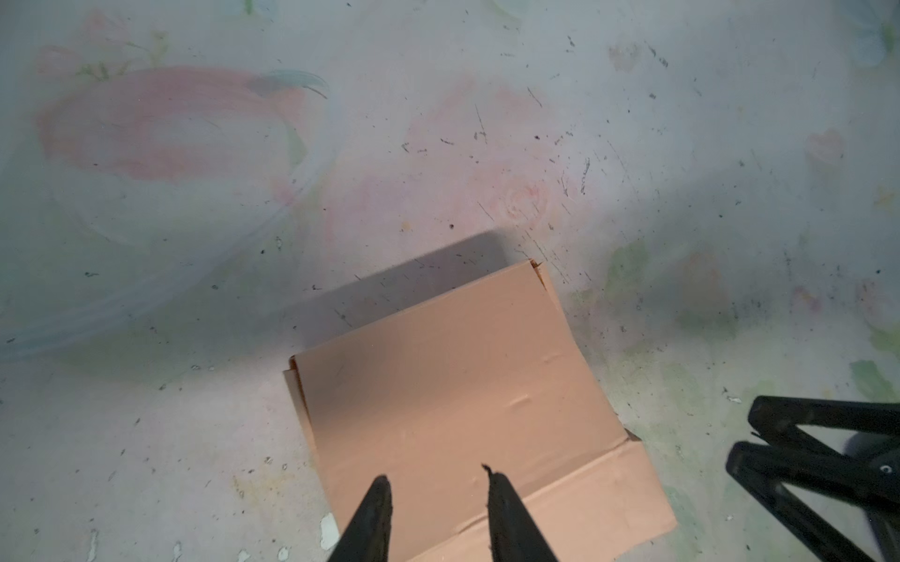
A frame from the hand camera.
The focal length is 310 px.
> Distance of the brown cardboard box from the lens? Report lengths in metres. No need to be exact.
around 0.16m
